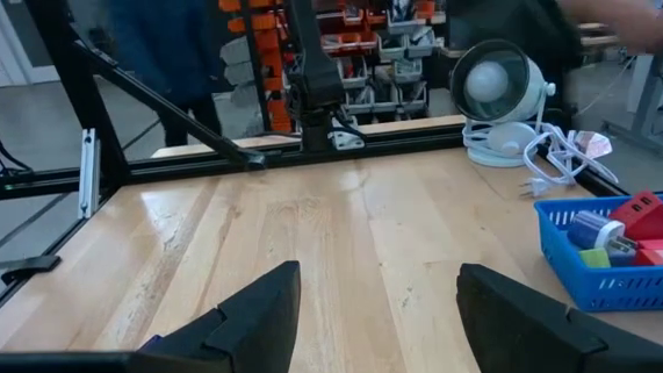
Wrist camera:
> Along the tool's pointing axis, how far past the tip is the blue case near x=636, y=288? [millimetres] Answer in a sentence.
Along the tool axis, the blue case near x=636, y=288 sits beyond the tool tip by 165mm.
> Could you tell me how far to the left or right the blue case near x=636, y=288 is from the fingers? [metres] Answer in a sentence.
Compared with the fingertips, the blue case near x=636, y=288 sits off to the side by 0.230m right.
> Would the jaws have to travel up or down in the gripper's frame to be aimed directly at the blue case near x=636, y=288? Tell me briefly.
The gripper should go down.
